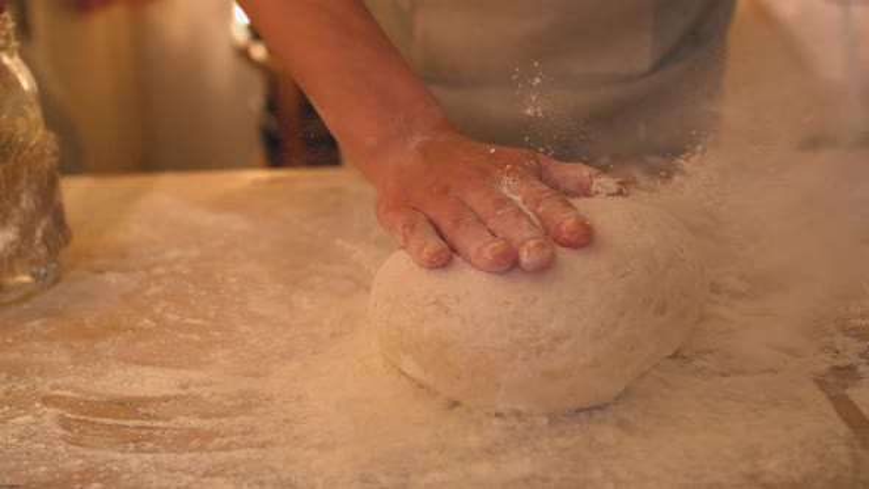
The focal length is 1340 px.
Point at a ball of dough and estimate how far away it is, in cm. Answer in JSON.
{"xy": [547, 315], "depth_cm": 87.8}
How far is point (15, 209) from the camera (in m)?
1.07
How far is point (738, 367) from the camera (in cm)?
94.8
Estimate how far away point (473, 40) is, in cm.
116.3
